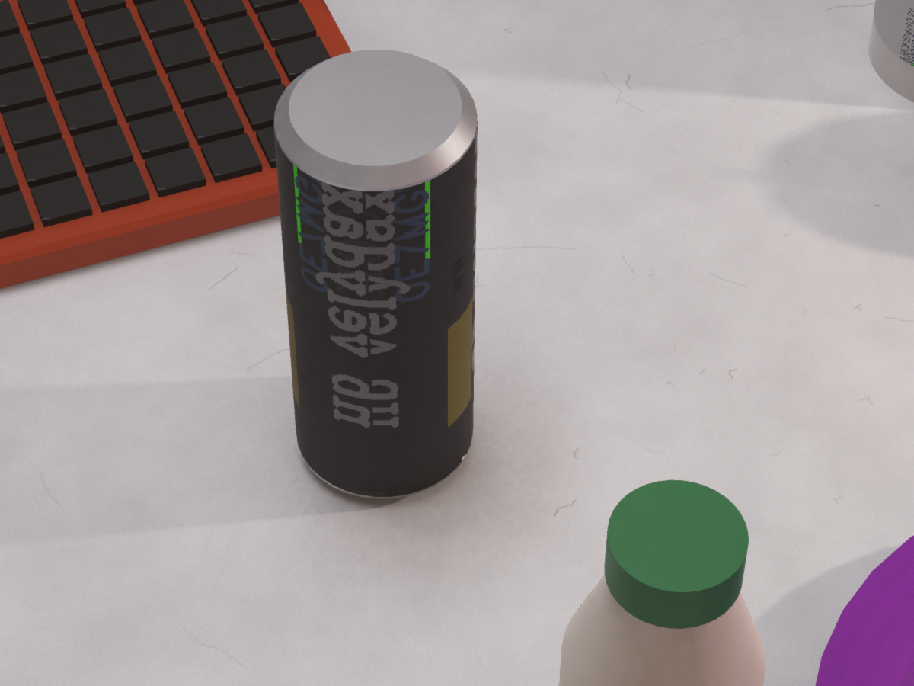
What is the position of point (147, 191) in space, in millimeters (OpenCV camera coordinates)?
(-99, -49, 757)

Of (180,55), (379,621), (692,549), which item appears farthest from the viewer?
(180,55)

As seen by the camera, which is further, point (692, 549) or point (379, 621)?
point (379, 621)

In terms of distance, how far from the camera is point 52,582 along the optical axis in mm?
674

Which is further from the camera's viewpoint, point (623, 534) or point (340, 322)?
point (340, 322)

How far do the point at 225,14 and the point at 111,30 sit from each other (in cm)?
4.0

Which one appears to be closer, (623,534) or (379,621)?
(623,534)

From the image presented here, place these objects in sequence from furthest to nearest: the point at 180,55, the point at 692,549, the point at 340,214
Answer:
the point at 180,55 → the point at 340,214 → the point at 692,549

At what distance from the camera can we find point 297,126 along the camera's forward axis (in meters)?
0.606

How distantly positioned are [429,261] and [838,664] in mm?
154

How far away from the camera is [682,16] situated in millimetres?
843

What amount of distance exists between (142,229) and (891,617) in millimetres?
268

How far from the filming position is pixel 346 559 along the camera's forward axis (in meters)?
0.680

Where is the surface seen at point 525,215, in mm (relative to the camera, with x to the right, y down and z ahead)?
(22, -42, 775)

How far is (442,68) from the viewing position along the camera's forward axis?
24.54 inches

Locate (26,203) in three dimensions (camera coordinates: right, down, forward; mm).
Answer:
(-138, -45, 758)

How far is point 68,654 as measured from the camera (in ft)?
2.156

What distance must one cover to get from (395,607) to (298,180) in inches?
5.29

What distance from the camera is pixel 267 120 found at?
0.780 metres

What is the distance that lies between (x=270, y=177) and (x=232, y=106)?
3.4 centimetres

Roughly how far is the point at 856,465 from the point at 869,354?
0.150 feet

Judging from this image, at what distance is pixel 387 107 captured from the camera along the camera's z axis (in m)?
0.611

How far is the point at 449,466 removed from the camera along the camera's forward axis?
27.25 inches
